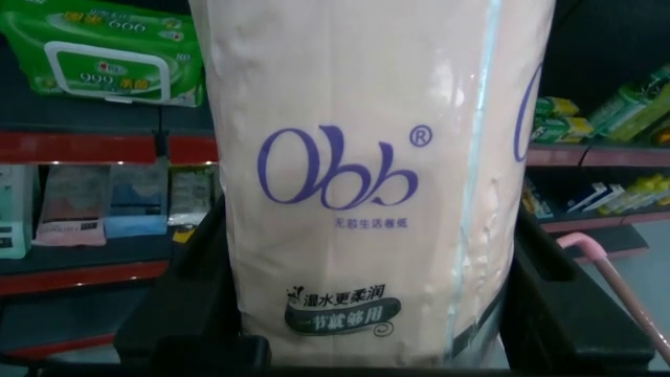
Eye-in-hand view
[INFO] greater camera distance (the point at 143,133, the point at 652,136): point at 652,136
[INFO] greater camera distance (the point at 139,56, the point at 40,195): point at 40,195
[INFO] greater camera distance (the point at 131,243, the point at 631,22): point at 631,22
